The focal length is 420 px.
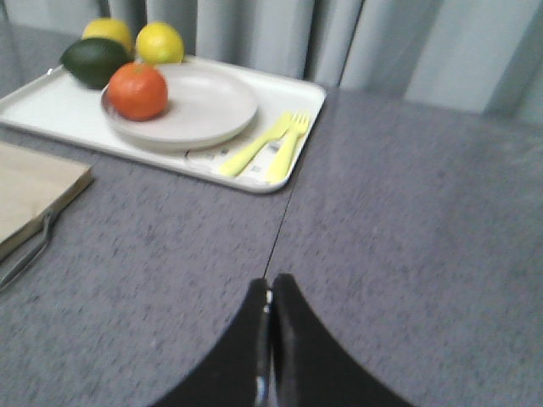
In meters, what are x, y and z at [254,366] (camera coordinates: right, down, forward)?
(-0.002, 0.030, 0.072)

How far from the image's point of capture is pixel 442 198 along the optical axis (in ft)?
1.569

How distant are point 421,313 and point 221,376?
31.9 cm

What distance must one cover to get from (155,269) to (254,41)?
18.41 inches

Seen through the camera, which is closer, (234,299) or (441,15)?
(234,299)

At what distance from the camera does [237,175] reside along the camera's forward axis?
46.6 cm

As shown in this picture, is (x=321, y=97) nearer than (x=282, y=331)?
No

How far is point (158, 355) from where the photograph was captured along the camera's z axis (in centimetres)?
29.8

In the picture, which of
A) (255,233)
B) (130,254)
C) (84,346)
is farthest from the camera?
(255,233)

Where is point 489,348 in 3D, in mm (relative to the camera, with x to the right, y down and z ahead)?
(172, 121, 329)

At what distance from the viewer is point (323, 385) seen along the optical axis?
6.5cm

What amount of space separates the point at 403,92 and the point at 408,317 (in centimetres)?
45.6

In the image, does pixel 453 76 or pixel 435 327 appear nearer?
pixel 435 327

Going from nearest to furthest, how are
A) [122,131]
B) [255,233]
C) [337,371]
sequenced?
1. [337,371]
2. [255,233]
3. [122,131]

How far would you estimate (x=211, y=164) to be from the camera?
1.580 feet

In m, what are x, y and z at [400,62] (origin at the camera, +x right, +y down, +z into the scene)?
(0.210, -0.209, 0.668)

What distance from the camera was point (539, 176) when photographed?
0.535 metres

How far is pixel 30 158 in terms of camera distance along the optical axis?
0.437 metres

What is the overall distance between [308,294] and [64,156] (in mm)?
316

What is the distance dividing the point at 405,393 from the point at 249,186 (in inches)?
9.48

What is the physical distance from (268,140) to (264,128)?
3.4 centimetres

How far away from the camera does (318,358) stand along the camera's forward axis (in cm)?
7.4

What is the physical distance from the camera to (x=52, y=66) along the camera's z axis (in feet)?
2.079
